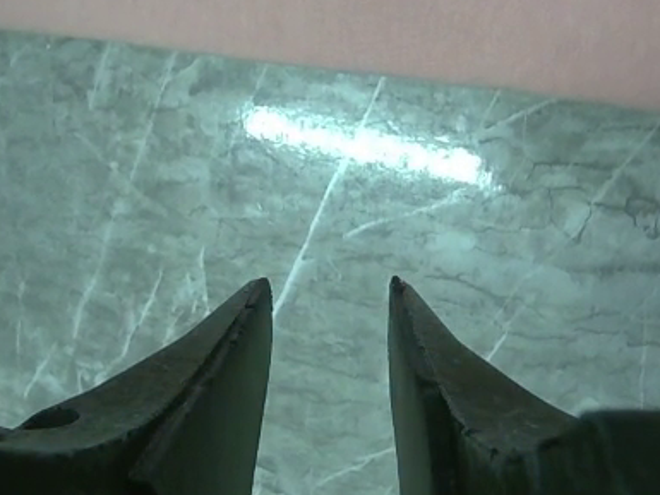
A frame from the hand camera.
How far off is the table at 132,201 from whoever took this picture?
A. 28 cm B. 39 cm C. 20 cm D. 14 cm
A

Please give distance of the table at 132,201 from point 96,170.
A. 1 cm B. 2 cm
B

Can you tell how far point 321,172 is from the camera?
A. 23 cm B. 5 cm C. 50 cm D. 11 cm
A

Guess how far point 287,250 is from the lens.
A. 25 cm B. 155 cm C. 46 cm D. 84 cm
A

what depth is point 144,276 at
A. 59 cm B. 29 cm C. 41 cm
B

Estimate the distance between the camera and point 96,170.
A. 41 cm B. 28 cm
B

please estimate depth for point 491,304
A. 11 cm B. 8 cm C. 16 cm D. 22 cm
D

